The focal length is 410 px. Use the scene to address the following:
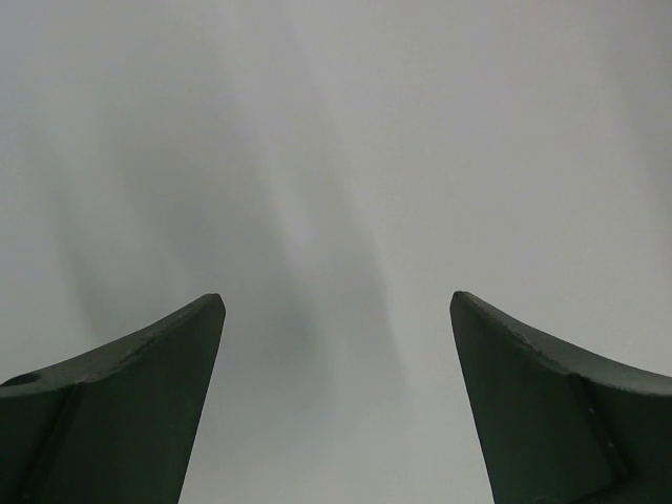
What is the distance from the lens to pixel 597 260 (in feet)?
0.872

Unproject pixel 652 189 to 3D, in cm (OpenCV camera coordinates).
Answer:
(22.0, -4.6, 28.5)

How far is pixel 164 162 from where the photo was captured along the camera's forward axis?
0.201 metres

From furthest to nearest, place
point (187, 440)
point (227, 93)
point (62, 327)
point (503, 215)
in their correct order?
point (503, 215) → point (227, 93) → point (62, 327) → point (187, 440)

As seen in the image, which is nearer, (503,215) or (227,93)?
(227,93)

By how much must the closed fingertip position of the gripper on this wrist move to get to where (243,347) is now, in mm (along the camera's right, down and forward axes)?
(-46, 28, 53)

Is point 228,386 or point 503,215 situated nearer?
point 228,386

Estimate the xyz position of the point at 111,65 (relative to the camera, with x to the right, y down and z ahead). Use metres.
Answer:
(-0.112, -0.093, 0.199)

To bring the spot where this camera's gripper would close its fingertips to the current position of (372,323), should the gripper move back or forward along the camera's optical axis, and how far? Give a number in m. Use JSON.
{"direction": "forward", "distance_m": 0.072}

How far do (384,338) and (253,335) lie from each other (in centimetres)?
7.0

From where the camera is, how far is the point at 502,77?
0.260 m

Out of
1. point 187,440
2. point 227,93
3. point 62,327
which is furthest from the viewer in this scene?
point 227,93

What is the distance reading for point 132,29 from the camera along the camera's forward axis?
204mm

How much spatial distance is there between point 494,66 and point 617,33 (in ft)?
0.369

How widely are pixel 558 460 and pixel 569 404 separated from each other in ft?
0.042

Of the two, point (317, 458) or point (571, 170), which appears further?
point (571, 170)

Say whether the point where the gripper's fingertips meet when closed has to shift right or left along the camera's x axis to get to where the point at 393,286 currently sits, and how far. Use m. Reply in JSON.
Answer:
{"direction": "right", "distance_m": 0.031}

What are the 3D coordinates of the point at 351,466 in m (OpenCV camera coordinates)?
(0.006, 0.109, 0.211)

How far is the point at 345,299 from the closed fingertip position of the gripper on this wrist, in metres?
0.070

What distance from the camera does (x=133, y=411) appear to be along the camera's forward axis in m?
0.086

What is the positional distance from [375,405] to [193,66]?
20.1cm

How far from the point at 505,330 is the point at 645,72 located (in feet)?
0.986

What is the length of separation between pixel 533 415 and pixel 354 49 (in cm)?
21.4

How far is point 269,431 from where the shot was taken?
0.202 m

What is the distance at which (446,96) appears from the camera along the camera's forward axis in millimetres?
247

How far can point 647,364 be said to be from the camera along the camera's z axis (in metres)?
0.269

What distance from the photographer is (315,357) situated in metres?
0.212
